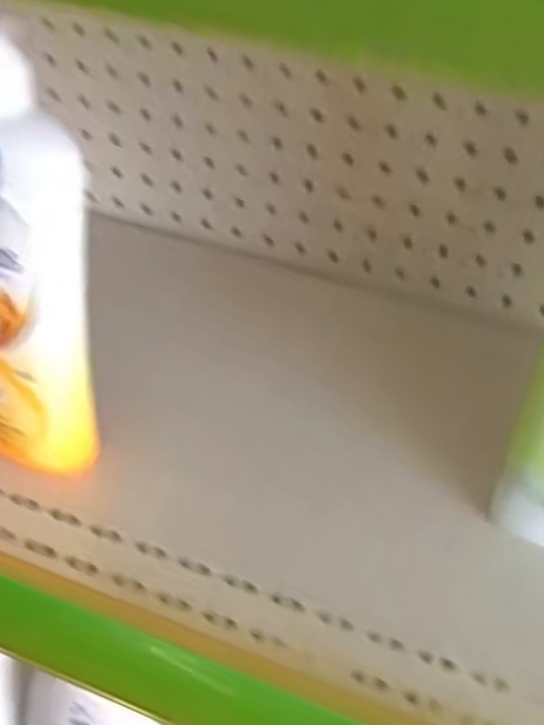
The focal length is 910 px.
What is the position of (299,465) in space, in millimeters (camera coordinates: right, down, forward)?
(15, 59, 519)

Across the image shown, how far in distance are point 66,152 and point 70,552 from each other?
19.5 centimetres

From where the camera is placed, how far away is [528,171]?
42.2 cm

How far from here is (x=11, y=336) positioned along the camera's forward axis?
0.433m

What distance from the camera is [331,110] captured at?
1.424ft

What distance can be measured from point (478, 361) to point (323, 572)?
0.150 meters

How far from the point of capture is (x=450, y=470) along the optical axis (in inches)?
19.62

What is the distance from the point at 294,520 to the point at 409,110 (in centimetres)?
22.9

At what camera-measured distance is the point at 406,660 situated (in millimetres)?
423

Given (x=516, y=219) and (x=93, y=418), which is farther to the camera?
(x=93, y=418)

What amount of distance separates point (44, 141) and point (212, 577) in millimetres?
220

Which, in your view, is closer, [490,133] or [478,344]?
[490,133]

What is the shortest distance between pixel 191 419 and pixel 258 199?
0.413 ft

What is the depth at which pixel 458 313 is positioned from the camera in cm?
47.2

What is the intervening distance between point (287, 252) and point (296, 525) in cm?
15.7

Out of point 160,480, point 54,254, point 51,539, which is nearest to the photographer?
point 54,254

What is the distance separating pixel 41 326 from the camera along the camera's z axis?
434 mm

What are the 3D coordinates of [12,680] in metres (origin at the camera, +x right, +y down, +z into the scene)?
(-0.175, 0.215, 0.580)

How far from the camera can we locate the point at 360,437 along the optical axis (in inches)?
20.09

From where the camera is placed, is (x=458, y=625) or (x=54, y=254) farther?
(x=458, y=625)

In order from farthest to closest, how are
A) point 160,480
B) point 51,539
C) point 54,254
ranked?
1. point 160,480
2. point 51,539
3. point 54,254

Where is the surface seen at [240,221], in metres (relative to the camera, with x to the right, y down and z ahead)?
(-0.017, -0.071, 0.481)

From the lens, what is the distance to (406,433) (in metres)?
0.502
